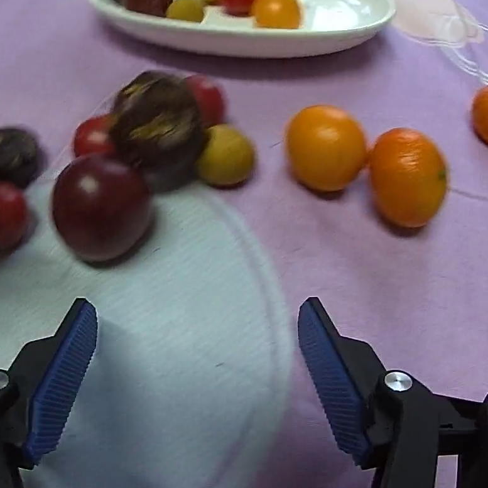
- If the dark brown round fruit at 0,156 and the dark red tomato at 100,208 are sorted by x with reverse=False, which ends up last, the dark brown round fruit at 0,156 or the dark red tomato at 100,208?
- The dark red tomato.
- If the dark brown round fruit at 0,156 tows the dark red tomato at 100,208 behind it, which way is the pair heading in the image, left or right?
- Left.
